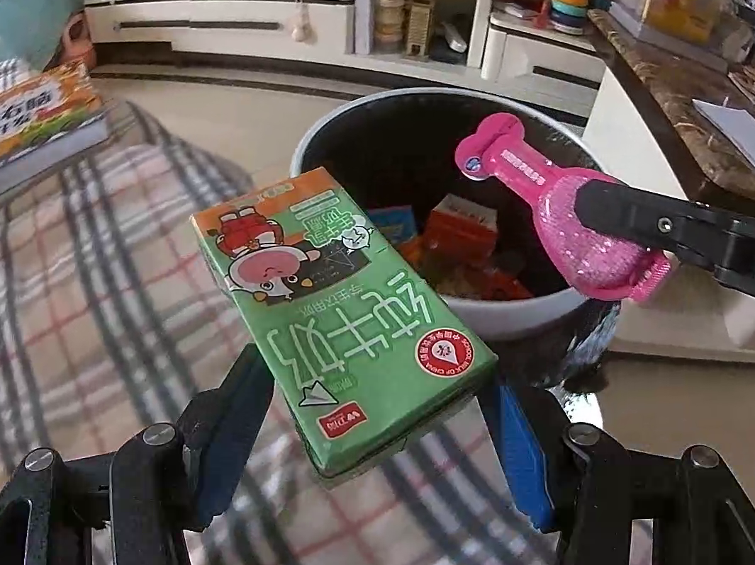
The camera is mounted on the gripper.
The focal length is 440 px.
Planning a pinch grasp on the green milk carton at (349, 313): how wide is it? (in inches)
approx. 1.7 inches
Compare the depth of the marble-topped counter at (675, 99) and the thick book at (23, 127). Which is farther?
the marble-topped counter
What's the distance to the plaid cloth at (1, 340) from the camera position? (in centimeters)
approx. 16.7 centimeters
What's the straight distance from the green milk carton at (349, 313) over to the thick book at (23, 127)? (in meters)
approx. 0.348 meters
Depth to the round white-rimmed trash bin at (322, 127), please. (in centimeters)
approx. 27.0 centimeters
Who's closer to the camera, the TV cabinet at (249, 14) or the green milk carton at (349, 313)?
the green milk carton
